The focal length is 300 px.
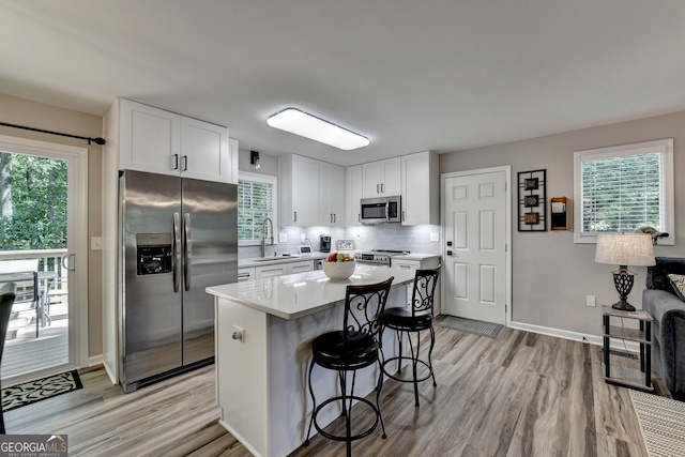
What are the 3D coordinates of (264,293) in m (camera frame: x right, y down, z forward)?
(-0.48, 0.40, 1.86)

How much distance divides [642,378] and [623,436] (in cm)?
103

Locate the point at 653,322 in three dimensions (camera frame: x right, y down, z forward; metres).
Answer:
(2.65, 0.80, 2.57)

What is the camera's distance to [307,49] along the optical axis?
6.33 feet

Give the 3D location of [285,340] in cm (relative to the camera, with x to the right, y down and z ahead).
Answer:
(-33, 65, 175)

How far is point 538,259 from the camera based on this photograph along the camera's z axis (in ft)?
12.3

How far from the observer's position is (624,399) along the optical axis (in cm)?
229

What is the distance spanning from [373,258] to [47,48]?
12.8ft

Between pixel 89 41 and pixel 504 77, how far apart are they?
279 centimetres

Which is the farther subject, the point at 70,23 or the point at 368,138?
the point at 368,138

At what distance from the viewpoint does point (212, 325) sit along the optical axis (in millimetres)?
2996

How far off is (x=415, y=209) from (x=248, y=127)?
2530 mm

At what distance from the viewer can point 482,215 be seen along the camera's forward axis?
13.7 ft

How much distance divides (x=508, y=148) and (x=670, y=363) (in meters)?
2.69

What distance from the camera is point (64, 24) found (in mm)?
1683

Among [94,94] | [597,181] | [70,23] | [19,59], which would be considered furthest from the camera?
[597,181]

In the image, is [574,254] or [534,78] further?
[574,254]

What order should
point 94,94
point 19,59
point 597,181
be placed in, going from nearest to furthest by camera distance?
point 19,59 < point 94,94 < point 597,181

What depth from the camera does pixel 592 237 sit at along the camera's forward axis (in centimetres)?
340

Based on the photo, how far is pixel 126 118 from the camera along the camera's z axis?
8.43ft

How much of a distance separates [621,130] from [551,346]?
2.45m

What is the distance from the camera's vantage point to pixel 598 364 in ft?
9.42
